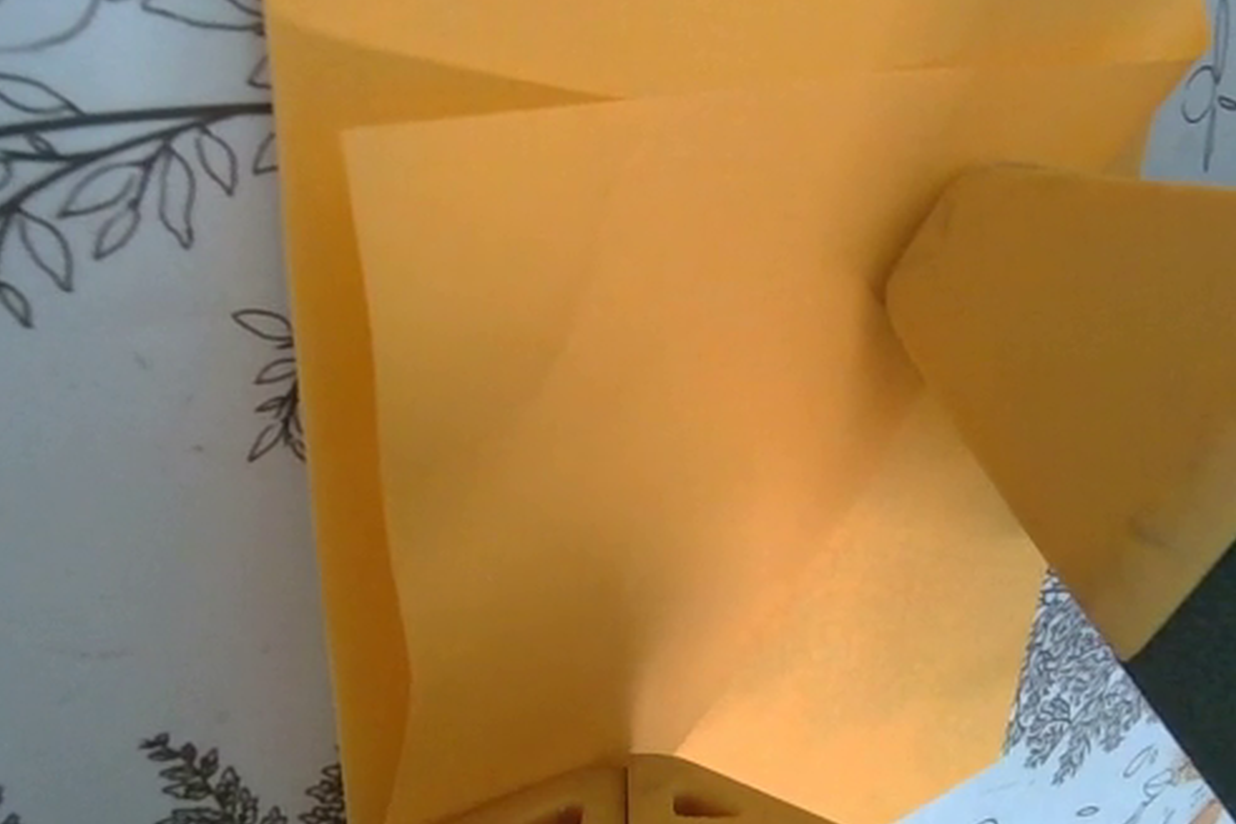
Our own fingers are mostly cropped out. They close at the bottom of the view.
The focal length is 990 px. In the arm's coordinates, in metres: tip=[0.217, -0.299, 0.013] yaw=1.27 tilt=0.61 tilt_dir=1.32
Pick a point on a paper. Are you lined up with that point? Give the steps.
Paper: at (571, 581)
Going straight down, the gripper lands at: (600, 782)
Offset right in the image ≈ -0.003 m
Offset up in the image ≈ 0.025 m
Image right, in the arm's axes = (cos(yaw), sin(yaw)) = (cos(1.27), sin(1.27)) = (0.296, 0.955)
Image up, in the arm's axes = (-sin(yaw), cos(yaw)) = (-0.955, 0.296)
Move = offset right × image right + offset up × image up = -0.003 × (0.296, 0.955) + 0.025 × (-0.955, 0.296) = (-0.025, 0.005) m
Target = tip + move = (0.217, -0.299) + (-0.025, 0.005) = (0.192, -0.294) m
Distance to move = √((-0.025)² + 0.005²) = 0.025 m
Lined up (within 0.02 m)? 0.025 ≥ 0.02, so no
